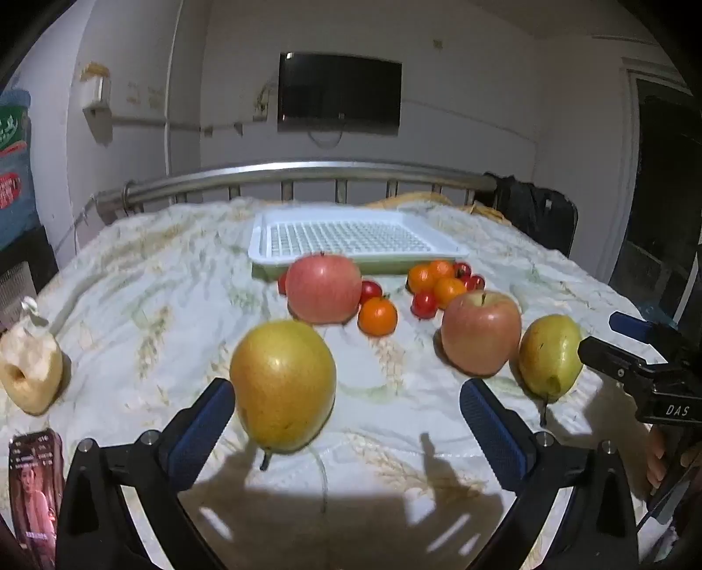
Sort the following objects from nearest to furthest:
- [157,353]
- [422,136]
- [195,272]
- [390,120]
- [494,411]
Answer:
[494,411]
[157,353]
[195,272]
[390,120]
[422,136]

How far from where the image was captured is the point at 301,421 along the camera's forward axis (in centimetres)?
13.2

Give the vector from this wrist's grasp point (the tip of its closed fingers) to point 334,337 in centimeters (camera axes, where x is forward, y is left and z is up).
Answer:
(10.5, 1.1, 0.4)

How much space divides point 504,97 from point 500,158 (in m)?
0.550

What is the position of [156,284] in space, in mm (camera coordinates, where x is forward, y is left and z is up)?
(287, 246, 23)

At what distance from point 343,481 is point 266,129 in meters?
1.734

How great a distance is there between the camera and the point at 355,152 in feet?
5.066

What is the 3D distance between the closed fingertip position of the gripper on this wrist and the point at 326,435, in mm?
59

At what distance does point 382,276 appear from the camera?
0.335 meters

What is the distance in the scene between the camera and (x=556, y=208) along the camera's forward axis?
0.752 meters

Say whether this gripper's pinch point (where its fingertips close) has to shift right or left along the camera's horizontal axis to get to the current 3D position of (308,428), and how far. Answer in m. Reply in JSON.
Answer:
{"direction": "left", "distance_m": 0.021}

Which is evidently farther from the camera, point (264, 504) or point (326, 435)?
point (326, 435)

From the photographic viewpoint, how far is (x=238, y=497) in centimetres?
11.7

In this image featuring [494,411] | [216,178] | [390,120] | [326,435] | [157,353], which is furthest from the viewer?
[390,120]

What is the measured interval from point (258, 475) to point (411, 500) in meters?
0.090

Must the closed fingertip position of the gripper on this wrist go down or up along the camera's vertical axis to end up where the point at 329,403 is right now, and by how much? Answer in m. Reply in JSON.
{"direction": "down", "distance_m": 0.025}

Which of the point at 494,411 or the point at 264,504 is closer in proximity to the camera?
the point at 494,411

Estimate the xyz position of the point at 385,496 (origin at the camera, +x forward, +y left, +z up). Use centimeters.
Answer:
(12.3, -2.2, -11.1)

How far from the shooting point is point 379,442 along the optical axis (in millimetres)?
155

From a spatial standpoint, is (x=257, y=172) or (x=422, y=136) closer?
(x=257, y=172)

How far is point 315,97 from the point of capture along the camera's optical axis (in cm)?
121.9

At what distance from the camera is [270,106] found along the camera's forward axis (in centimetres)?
125.2

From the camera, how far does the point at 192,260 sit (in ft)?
1.137

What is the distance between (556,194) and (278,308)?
3.539 feet

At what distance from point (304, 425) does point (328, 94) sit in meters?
1.676

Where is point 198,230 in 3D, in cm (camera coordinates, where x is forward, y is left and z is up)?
(43.5, 27.7, 13.3)

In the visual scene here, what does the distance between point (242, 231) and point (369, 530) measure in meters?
0.460
